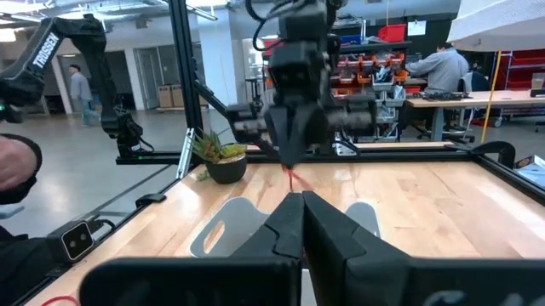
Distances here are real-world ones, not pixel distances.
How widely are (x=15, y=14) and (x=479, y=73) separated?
6.738m

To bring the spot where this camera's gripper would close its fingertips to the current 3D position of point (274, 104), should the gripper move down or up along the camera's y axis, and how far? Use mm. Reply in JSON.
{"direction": "up", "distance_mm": 78}

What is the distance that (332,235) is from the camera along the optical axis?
68mm

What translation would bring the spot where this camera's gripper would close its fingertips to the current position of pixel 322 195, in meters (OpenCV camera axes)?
(0.088, 0.064, 0.448)

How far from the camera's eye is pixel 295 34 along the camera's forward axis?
31.3 cm

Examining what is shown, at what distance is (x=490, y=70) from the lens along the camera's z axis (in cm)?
345.6

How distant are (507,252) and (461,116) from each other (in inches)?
142.99

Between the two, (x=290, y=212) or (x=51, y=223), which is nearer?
(x=290, y=212)

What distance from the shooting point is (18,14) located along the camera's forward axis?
4296 mm

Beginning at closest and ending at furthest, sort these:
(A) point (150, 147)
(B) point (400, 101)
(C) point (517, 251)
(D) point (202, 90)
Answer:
(C) point (517, 251)
(D) point (202, 90)
(A) point (150, 147)
(B) point (400, 101)

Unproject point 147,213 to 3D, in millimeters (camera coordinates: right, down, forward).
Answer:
(-243, 115, 531)

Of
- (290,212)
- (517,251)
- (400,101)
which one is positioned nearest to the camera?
(290,212)

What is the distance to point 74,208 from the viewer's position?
2408 millimetres

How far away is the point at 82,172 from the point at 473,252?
3.828 m

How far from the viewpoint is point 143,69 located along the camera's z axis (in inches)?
192.67

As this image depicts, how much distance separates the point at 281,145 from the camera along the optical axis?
0.296 metres

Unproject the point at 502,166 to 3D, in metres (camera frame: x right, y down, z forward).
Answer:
(0.501, 0.026, 0.597)

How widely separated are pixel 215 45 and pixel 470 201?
4.894 m

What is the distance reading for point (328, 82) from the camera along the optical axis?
0.326 metres

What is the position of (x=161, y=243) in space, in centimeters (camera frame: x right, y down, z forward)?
(-17.6, 14.0, 43.2)

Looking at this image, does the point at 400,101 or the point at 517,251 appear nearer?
the point at 517,251

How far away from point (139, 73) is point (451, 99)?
15.701ft

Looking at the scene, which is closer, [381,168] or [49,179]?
[381,168]

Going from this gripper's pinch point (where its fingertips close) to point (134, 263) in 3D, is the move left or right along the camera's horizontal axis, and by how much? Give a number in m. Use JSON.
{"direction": "left", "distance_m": 0.028}

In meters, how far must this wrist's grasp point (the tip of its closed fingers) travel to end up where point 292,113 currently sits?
0.222

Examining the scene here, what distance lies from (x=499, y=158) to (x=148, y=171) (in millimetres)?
3212

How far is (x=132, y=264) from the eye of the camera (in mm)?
35
